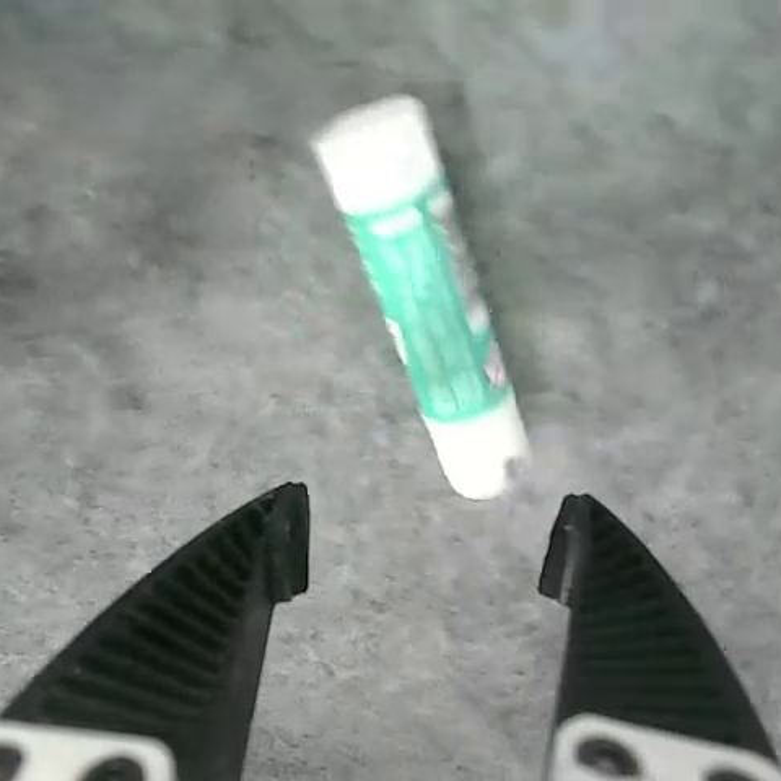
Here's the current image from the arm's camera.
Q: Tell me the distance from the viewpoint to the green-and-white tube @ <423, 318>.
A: That's 14.5 centimetres.
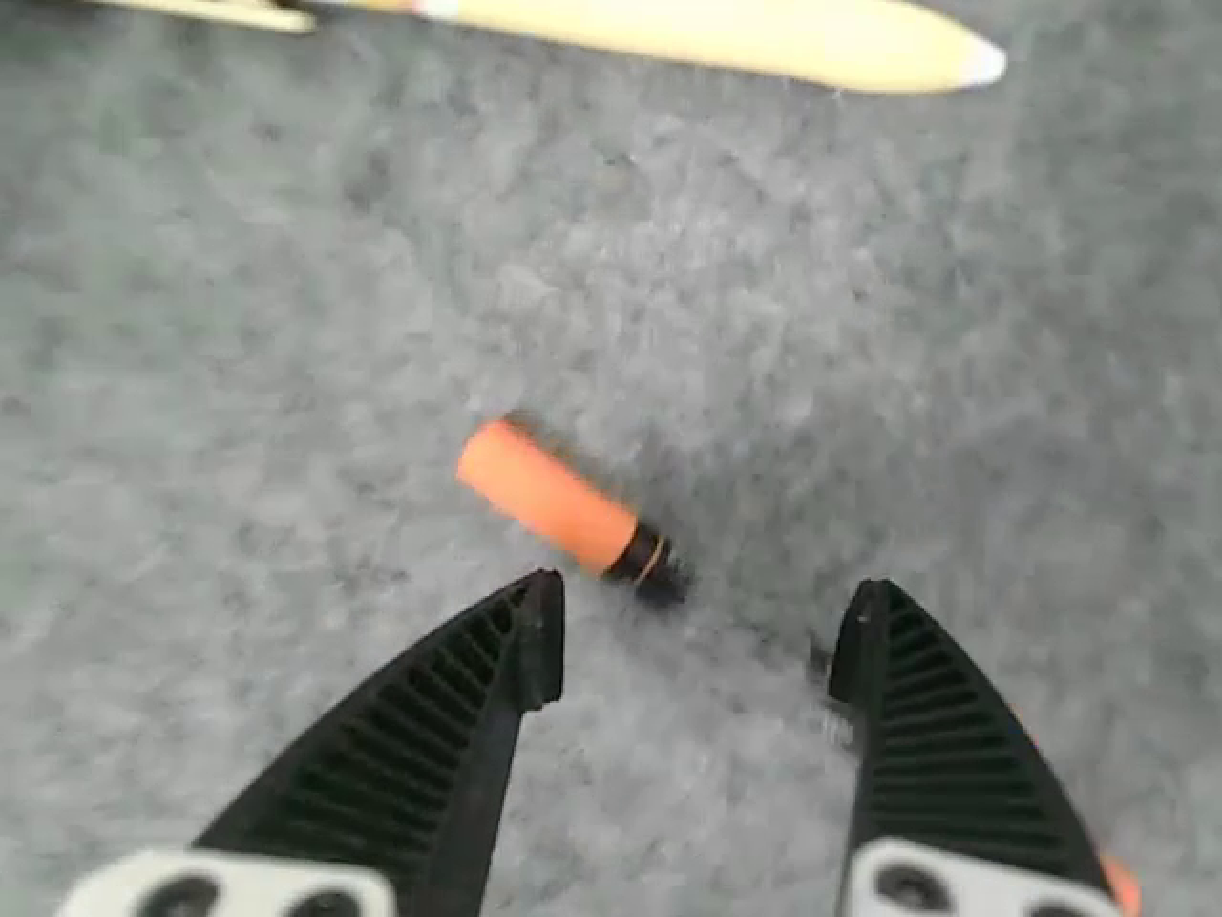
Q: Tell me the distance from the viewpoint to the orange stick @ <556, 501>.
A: That's 12.5 centimetres.
